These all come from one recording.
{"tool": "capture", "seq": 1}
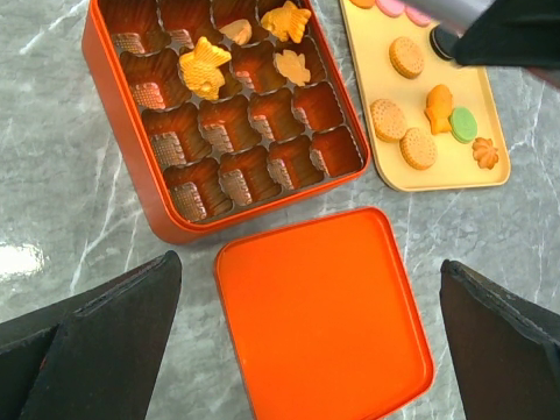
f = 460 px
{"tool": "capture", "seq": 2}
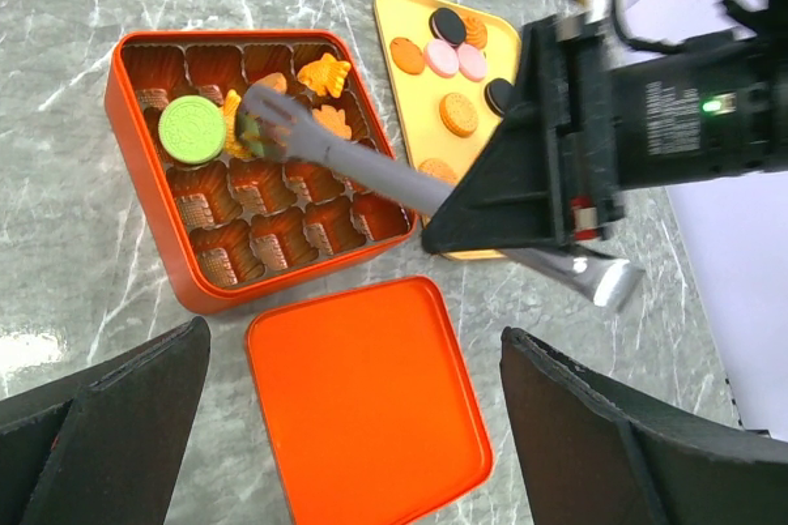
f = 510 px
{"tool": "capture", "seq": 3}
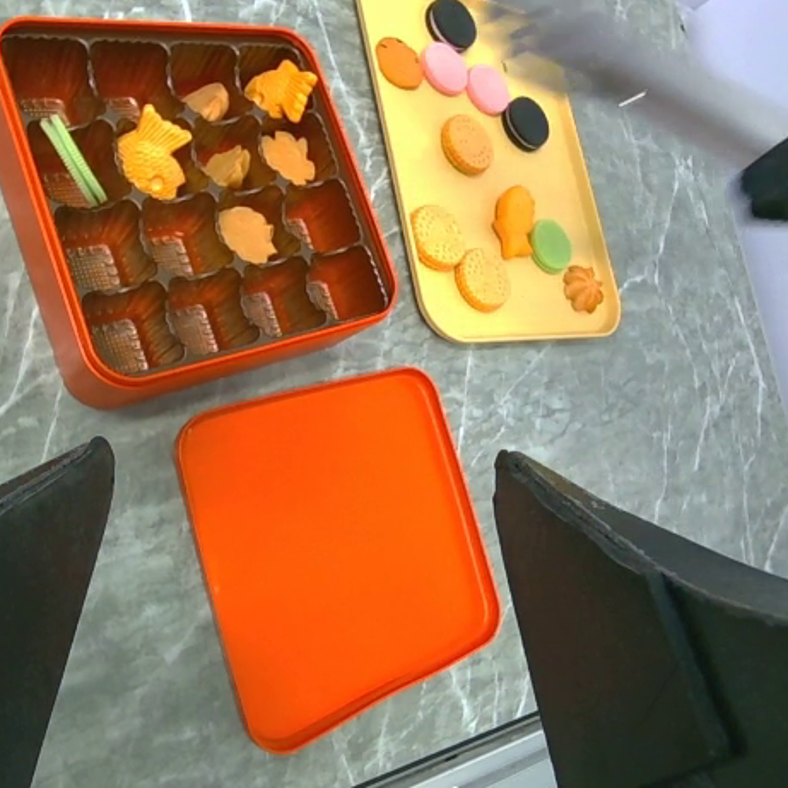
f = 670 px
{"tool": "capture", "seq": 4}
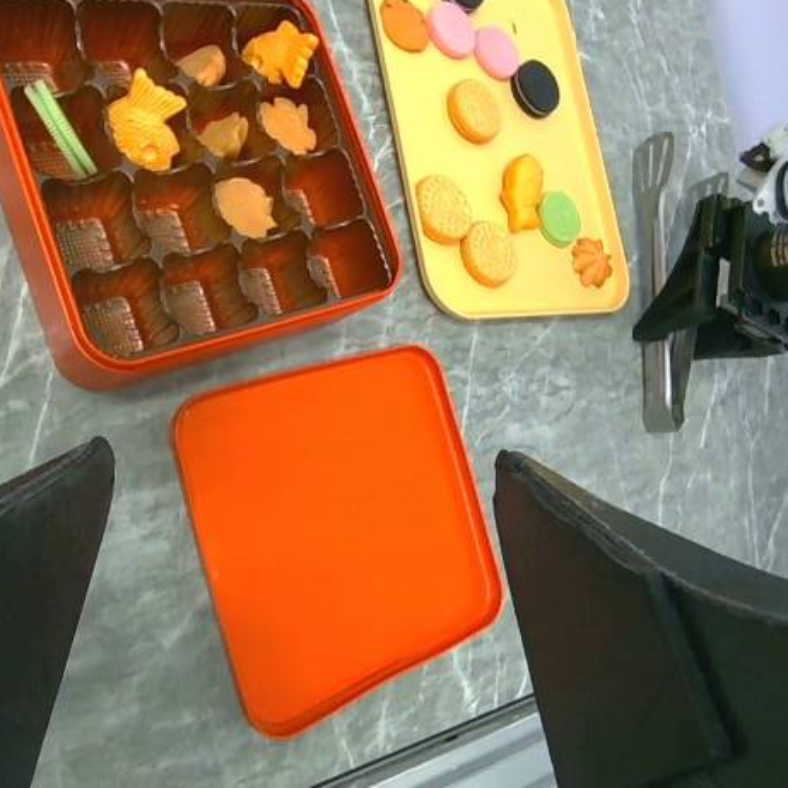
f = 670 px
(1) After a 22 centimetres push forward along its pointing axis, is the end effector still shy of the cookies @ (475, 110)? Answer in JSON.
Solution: {"result": true}
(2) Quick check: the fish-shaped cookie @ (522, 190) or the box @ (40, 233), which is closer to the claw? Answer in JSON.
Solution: {"result": "box"}
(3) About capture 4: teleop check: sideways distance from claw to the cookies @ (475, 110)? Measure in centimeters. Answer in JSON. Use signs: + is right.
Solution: {"right_cm": 11.2}
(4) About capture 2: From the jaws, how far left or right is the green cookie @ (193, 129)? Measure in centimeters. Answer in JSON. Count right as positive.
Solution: {"right_cm": -11.4}
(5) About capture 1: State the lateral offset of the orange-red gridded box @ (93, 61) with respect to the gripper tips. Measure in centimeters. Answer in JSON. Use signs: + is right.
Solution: {"right_cm": -16.7}
